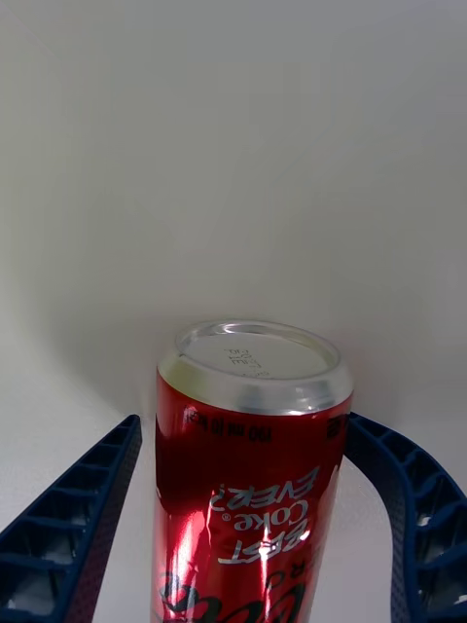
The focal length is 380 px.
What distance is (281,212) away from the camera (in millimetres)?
118

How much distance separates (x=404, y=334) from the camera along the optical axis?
122 mm

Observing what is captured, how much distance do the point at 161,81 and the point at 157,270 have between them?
0.188ft

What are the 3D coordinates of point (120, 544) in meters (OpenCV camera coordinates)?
(-0.047, 0.100, 0.164)

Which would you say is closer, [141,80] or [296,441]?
[296,441]

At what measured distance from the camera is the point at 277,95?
110 mm

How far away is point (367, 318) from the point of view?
12.2cm

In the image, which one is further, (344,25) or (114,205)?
(114,205)

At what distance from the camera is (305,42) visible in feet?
0.345

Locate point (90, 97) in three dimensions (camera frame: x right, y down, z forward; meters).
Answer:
(-0.043, -0.067, 0.118)

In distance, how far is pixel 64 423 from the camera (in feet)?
0.498

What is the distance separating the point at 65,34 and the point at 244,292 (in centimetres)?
9.5

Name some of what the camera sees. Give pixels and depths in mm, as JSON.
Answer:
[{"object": "can", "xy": [247, 476], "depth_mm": 83}]

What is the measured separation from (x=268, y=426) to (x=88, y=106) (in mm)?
110

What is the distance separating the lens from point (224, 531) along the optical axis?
0.288ft

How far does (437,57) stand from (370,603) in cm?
19.1

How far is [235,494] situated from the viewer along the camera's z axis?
85 millimetres

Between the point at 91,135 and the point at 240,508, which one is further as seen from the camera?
the point at 91,135
